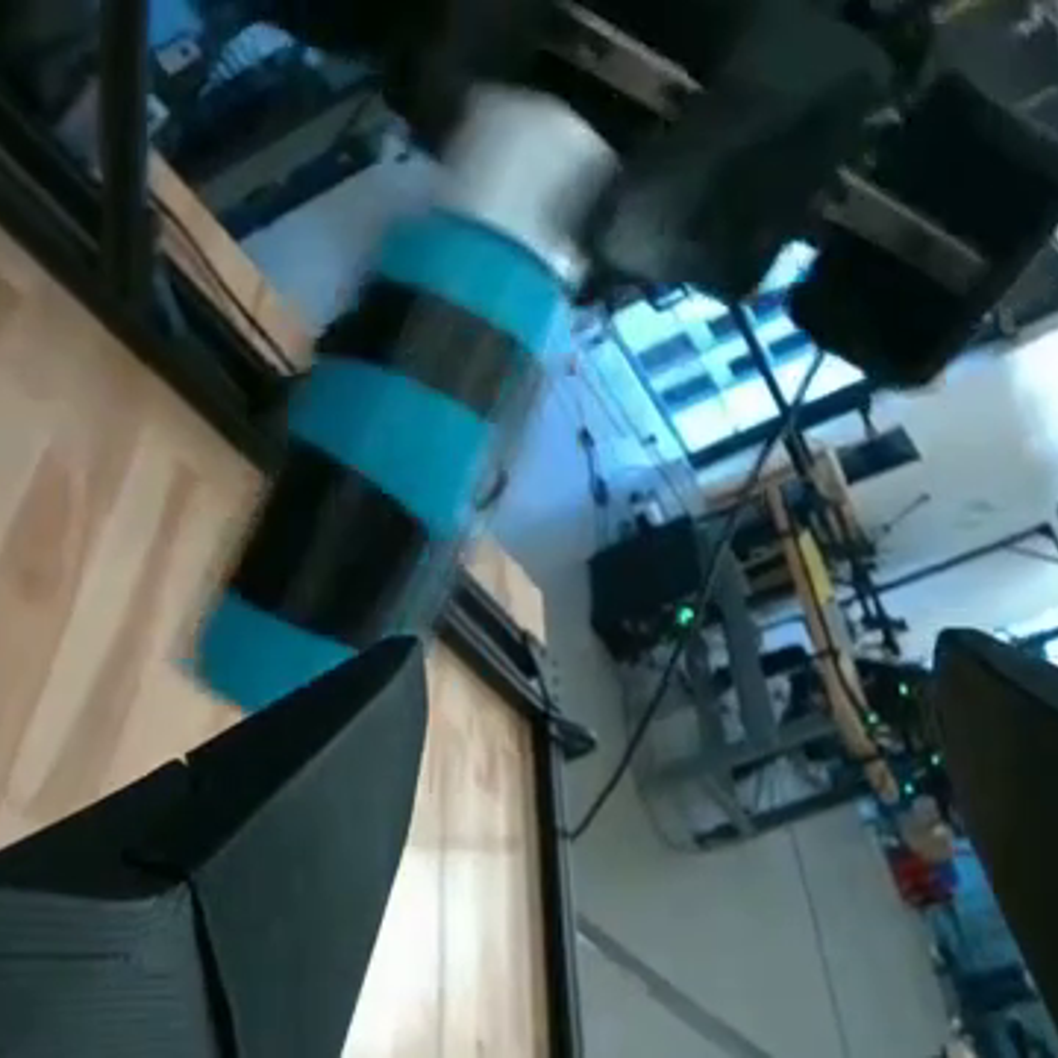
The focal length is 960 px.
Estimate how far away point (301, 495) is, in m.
0.129
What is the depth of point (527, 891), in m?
0.738
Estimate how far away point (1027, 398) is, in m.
4.346
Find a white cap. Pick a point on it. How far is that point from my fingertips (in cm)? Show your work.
Where the fingertips would meet: at (706, 684), depth ≈ 10.9 cm
White cap: at (530, 160), depth ≈ 13.8 cm
Ahead = object depth − fingertip depth = 13.8 − 10.9 = 2.9 cm
Right of the fingertips ≈ -2.2 cm
Down from the fingertips ≈ -7.1 cm
Straight-line distance = √(ahead² + right² + down²) = √(2.9² + (-2.2)² + (-7.1)²) = 8.0 cm
